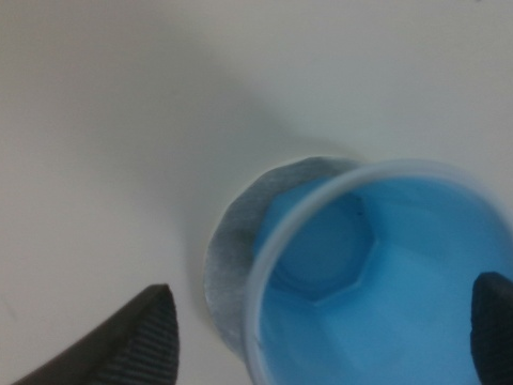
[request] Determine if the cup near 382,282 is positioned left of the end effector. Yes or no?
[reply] no
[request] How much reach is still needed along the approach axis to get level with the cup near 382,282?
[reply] 0.076 meters
